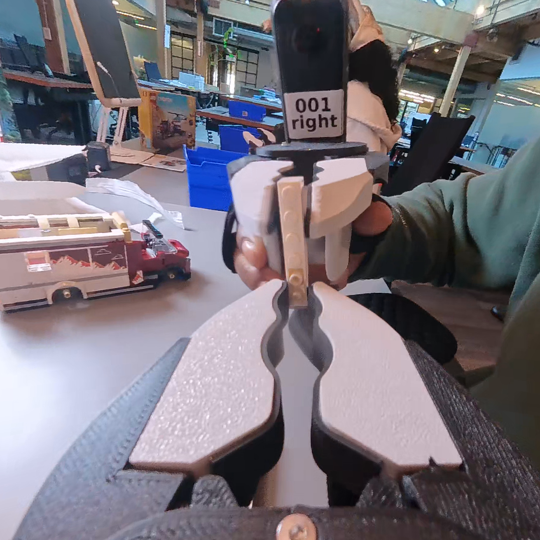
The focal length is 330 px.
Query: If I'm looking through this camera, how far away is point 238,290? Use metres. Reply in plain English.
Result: In this image, the depth of point 238,290 is roughly 0.415 metres.
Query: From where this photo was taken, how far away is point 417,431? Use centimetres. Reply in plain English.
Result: Point 417,431 lies at roughly 6.4 centimetres from the camera.
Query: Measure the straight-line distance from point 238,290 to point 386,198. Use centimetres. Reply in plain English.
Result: The vector from point 238,290 to point 386,198 has a length of 20.6 centimetres.
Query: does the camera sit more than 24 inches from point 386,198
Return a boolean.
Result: False
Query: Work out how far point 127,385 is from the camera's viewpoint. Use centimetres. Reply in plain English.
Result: Seen from the camera, point 127,385 lies at a depth of 26.0 centimetres.
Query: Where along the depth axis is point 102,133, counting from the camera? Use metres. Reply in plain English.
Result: The camera is separated from point 102,133 by 1.074 metres.
